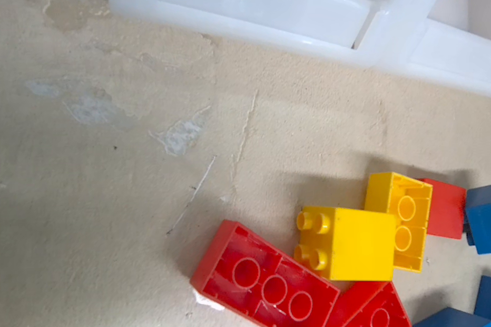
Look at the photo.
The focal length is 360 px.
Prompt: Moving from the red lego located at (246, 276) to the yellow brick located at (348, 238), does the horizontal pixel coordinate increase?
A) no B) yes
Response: B

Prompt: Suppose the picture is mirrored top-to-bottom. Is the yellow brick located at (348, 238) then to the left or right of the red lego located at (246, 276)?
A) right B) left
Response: A

